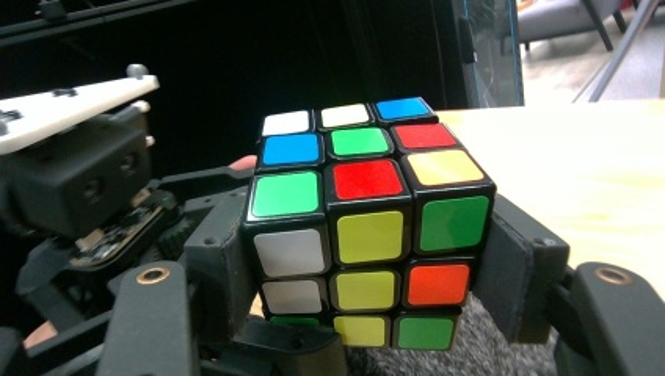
- Report the depth value at the surface at (394, 141). In centimeters, please. Just the number.
= 9.0
- Find the depth of the cube @ (369, 227). In centimeters, please. Just the number.
= 7.6
- Kindly provide the distance between the surface at (394, 141) and the cube @ (369, 227). In centimeters, please. Just the number.
= 2.7
- Figure out whether the surface at (662, 289) or the surface at (455, 99) is nearer the camera.
= surface at (662, 289)
- Which is closer to where the photo was taken from, the surface at (138, 180) or the surface at (348, 65)?
= surface at (138, 180)
- Give me the direct distance from the surface at (138, 180) to the surface at (348, 65). In centimeters, please. Just the number.
= 144.1
- How far back from the lens is the surface at (471, 32)? In centimeters, please. Just the number.
= 135.6
- Let me check the distance from the surface at (455, 99) to the surface at (471, 32). In centimeters, please. Just the number.
= 26.6
